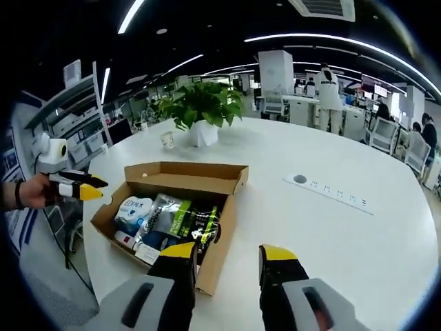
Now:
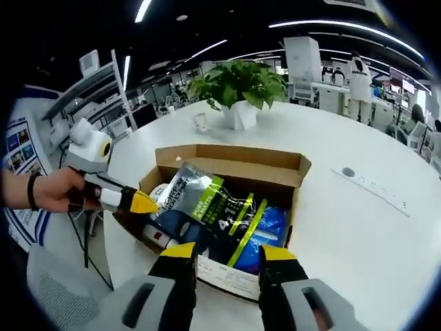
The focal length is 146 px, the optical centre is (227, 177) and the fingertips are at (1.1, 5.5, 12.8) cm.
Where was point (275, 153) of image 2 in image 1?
[223, 166]
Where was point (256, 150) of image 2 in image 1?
[208, 165]
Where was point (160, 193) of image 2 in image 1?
[128, 204]
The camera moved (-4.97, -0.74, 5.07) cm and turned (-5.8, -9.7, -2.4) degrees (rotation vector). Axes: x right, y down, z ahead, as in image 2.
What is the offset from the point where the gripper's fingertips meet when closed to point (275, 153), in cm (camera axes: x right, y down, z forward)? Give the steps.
In image 1: (223, 166)
Lens distortion: too large to triangulate
Depth by eye ≈ 32.8 cm
Right of the camera ≈ 11.4 cm
Down from the camera ≈ -5.8 cm
Offset = (right, down, depth) − fingertips = (11.4, -5.8, 32.8) − (1.1, 5.5, 12.8) = (10.3, -11.3, 20.0) cm
Between the fingers? no
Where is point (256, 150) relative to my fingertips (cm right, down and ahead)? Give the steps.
In image 1: (208, 165)
Lens distortion: too large to triangulate
Depth by eye ≈ 34.9 cm
Right of the camera ≈ 7.1 cm
Down from the camera ≈ -6.7 cm
Offset = (right, down, depth) − fingertips = (7.1, -6.7, 34.9) − (1.1, 5.5, 12.8) = (6.0, -12.2, 22.1) cm
Between the fingers? no
